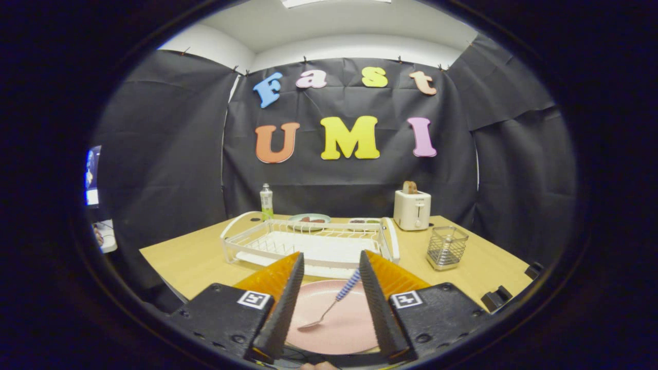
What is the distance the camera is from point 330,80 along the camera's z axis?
3.030 feet

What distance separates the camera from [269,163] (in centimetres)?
96.9

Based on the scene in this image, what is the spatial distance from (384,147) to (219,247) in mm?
973

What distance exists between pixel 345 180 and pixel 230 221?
70.1cm

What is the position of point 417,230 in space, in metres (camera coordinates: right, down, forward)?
(0.339, 0.194, 0.594)

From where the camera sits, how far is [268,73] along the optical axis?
0.94 meters

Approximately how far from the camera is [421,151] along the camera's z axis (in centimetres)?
87.4

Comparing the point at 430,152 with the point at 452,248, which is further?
the point at 430,152

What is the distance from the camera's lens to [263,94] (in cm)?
94.3

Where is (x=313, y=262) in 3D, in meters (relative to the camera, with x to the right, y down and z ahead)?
(-0.038, 0.157, 0.280)

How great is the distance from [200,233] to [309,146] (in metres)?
0.79

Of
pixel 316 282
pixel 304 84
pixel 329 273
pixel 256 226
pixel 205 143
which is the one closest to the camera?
pixel 316 282

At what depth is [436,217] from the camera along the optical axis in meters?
0.74

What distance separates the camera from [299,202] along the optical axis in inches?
38.17

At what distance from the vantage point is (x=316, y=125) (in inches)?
37.48

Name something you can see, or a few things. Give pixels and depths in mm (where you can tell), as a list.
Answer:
- bottle (267, 202): 705 mm
- pink plate (334, 329)
- dish rack (308, 241): 503 mm
- wooden counter (205, 257): 316 mm
- greenish plate (308, 220)

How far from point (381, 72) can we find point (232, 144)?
1.24 m

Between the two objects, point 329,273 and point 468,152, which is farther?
point 468,152
